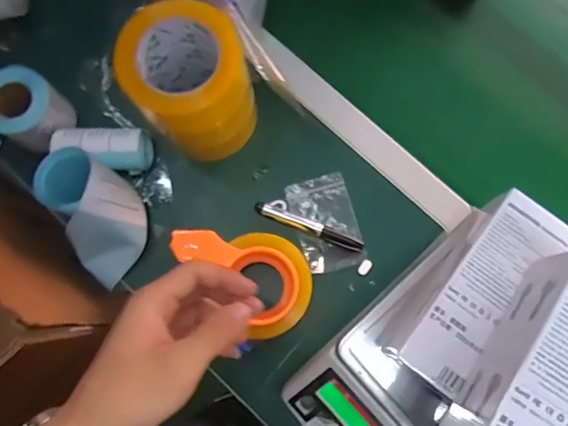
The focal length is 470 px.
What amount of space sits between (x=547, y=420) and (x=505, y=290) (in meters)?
0.106

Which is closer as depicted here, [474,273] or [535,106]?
[474,273]

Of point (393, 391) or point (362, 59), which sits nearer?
point (393, 391)

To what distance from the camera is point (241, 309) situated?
1.012 feet

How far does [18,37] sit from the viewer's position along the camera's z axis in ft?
1.967

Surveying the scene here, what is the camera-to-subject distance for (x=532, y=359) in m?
0.270

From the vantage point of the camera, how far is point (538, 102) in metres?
0.621

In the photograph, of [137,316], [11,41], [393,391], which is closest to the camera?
[137,316]

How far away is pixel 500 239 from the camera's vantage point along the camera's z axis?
0.356m

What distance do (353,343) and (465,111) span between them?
402mm

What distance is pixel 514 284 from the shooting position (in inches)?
13.67

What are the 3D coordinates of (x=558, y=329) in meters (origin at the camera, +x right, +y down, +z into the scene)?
(0.164, 0.070, 0.272)

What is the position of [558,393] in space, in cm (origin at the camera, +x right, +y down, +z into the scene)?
(16.1, 10.6, 26.5)

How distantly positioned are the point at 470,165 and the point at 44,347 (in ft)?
1.864

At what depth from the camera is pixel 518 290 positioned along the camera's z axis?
345 millimetres

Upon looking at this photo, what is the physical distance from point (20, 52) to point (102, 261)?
0.280m

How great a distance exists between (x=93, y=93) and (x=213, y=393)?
0.405 meters

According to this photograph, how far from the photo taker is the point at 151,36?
46.5 cm

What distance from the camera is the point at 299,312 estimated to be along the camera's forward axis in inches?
19.35

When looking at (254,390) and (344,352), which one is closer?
(344,352)

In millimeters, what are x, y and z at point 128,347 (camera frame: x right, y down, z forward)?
(-90, 78, 278)

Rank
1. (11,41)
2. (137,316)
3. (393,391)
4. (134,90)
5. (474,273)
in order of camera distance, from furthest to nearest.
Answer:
(11,41) → (134,90) → (393,391) → (474,273) → (137,316)

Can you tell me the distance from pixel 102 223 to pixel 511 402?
40.8 cm
